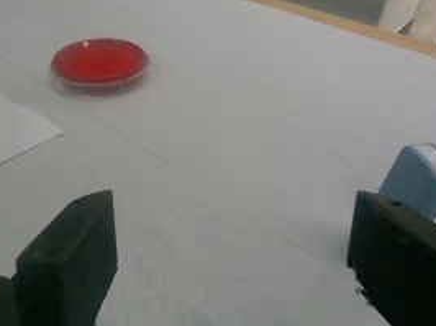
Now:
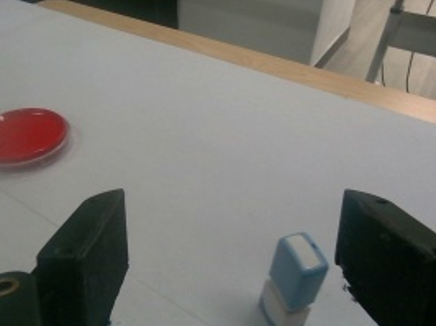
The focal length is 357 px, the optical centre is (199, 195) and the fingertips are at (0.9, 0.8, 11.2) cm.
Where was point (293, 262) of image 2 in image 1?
[423, 168]
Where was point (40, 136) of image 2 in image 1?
[120, 63]
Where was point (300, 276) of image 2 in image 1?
[431, 182]
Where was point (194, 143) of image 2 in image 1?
[274, 85]
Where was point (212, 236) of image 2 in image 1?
[297, 168]
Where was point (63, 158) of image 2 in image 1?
[141, 86]
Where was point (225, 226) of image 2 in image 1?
[311, 161]
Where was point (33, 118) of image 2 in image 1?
[115, 47]
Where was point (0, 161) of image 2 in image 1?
[81, 81]
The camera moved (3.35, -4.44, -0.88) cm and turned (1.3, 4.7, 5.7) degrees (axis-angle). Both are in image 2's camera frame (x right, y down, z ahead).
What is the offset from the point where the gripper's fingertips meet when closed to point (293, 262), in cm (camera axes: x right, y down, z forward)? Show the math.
Same point in image 1: (423, 168)
Lens distortion: small
Without the rotation = (423, 168) rotated by (-1.3, -4.7, -5.7) degrees = (381, 158)
Parallax in y = 158 − 262 = -104 px
Pixels from centre = 158 − 195 = -37 px
Depth = (focal length × move down − pixels from centre × move ahead) / parallax = (357 × (-4.44) − (-37) × (-0.88)) / (-104) = (-1585.08 − 32.56) / (-104) = -1617.64 / (-104) = 15.6 cm
Right of the camera = (x − centre x) × depth / focal length = (293 − 199) × 15.6 / 357 = 4.1 cm
Down from the camera = (y − centre y) × depth / focal length = (262 − 195) × 15.6 / 357 = 2.9 cm
Offset = (right, down, depth) − fingertips = (4.1, 2.9, 15.6) − (0.9, 0.8, 11.2) = (3.2, 2.1, 4.4) cm
Between the fingers? no
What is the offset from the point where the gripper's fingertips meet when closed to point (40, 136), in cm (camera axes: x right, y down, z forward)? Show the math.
Same point in image 1: (120, 63)
Lens distortion: small
Without the rotation = (120, 63) rotated by (-1.3, -4.7, -5.7) degrees = (77, 79)
Parallax in y = 79 − 136 = -57 px
Pixels from centre = 79 − 195 = -116 px
Depth = (focal length × move down − pixels from centre × move ahead) / parallax = (357 × (-4.44) − (-116) × (-0.88)) / (-57) = (-1585.08 − 102.08) / (-57) = -1687.16 / (-57) = 29.6 cm
Right of the camera = (x − centre x) × depth / focal length = (40 − 199) × 29.6 / 357 = -13.2 cm
Down from the camera = (y − centre y) × depth / focal length = (136 − 195) × 29.6 / 357 = -4.9 cm
Offset = (right, down, depth) − fingertips = (-13.2, -4.9, 29.6) − (0.9, 0.8, 11.2) = (-14.1, -5.7, 18.4) cm
Between the fingers? no
